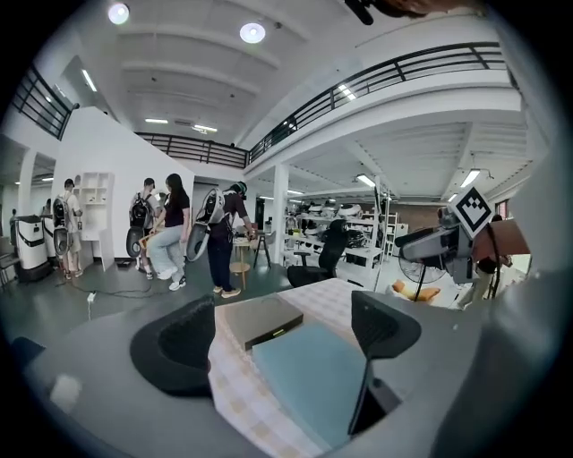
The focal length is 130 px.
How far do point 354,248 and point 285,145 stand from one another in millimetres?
2414

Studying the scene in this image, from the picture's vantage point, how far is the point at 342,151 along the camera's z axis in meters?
2.63

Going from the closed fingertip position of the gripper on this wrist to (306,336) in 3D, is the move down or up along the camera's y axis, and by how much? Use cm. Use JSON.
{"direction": "down", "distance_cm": 27.4}

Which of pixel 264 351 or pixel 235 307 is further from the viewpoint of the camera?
pixel 235 307

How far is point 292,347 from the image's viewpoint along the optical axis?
0.963ft

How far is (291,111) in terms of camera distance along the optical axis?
446.5 centimetres

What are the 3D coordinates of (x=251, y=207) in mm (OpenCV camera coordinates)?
(-1687, -935, 6271)

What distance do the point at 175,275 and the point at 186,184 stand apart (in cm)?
200.8

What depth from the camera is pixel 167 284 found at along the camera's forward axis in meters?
1.59

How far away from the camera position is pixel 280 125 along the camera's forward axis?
3.25 metres

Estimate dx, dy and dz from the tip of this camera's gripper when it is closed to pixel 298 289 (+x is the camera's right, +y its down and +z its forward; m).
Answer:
(0.060, 0.297, 0.609)

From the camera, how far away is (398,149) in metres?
2.01

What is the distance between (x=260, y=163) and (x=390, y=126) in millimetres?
3226

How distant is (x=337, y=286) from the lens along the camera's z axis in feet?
2.50

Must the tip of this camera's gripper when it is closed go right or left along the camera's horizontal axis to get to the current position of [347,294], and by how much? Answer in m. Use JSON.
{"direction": "right", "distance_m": 0.330}

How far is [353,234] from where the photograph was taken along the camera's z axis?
192.9cm

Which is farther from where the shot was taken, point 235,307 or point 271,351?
point 235,307

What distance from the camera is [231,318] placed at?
38.8 centimetres

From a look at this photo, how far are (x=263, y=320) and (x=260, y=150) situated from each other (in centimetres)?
498.5

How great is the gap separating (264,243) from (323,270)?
5.230 feet

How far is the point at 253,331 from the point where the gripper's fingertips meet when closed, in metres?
0.37

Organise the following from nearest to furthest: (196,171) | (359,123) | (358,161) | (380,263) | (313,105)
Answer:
(359,123), (380,263), (313,105), (358,161), (196,171)

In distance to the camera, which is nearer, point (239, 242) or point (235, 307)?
point (235, 307)

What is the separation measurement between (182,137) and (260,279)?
5136 millimetres

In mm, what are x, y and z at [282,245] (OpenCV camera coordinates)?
(-94, 420, 3102)

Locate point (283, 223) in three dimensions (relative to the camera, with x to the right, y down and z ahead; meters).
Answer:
(-0.072, -0.100, 3.076)

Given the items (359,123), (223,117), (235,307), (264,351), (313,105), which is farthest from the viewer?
(223,117)
